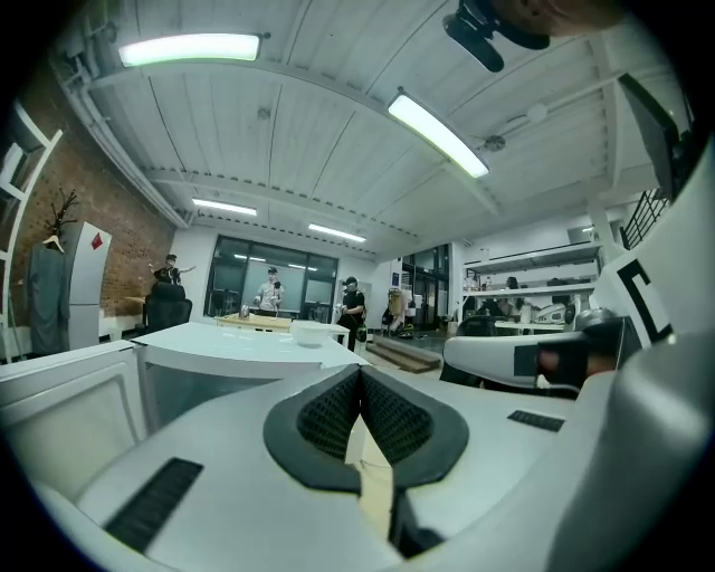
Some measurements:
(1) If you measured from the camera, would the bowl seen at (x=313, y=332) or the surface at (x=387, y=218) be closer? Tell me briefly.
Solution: The bowl seen at (x=313, y=332) is closest.
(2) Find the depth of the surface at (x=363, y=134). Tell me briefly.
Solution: About 1.48 meters from the camera.
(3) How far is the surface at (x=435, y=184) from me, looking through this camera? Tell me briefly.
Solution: Looks like 2.11 meters.
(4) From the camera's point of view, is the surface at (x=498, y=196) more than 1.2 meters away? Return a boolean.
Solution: True
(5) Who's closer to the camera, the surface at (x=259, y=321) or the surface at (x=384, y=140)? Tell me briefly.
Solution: The surface at (x=384, y=140) is nearer.
